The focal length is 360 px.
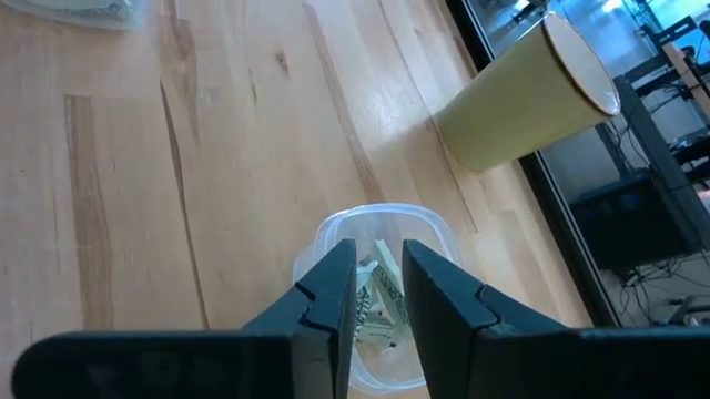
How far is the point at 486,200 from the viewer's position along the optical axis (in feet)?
1.121

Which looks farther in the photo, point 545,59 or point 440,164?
point 440,164

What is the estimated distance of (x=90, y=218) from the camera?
6.24 inches

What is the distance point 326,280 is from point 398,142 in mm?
239

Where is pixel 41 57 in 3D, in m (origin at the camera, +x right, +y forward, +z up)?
(-0.151, 0.173, 0.068)

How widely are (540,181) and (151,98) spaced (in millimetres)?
378

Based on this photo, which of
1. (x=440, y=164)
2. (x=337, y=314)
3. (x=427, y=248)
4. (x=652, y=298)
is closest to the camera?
(x=337, y=314)

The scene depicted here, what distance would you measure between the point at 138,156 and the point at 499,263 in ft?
0.929

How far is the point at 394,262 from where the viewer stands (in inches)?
7.19

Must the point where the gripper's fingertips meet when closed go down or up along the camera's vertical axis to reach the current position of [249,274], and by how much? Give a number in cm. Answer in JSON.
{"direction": "down", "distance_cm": 2.2}

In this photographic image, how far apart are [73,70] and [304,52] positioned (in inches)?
5.98

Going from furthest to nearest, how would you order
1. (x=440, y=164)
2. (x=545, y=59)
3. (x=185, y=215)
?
1. (x=440, y=164)
2. (x=545, y=59)
3. (x=185, y=215)

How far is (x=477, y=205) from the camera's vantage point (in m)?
0.330

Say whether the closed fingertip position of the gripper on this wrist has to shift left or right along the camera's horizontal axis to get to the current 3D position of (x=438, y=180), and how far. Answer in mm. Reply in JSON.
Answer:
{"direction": "right", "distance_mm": 63}

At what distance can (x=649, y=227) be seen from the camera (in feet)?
7.111

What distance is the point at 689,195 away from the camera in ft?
6.945

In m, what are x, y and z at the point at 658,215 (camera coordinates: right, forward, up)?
(1.820, 2.129, -0.110)

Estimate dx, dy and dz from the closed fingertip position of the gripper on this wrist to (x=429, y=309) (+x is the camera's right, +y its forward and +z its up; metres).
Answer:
(0.007, -0.026, -0.008)

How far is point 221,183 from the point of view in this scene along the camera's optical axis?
7.87 inches

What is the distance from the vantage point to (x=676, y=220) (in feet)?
6.802

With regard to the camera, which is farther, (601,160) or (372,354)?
(601,160)

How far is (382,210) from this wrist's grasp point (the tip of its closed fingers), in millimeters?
76

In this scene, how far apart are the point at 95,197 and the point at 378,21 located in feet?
0.986

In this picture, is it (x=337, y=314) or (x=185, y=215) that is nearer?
(x=337, y=314)

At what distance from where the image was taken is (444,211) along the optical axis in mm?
300

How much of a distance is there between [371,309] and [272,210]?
81 mm

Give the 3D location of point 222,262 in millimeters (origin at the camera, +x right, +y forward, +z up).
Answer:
(-67, 183, -33)
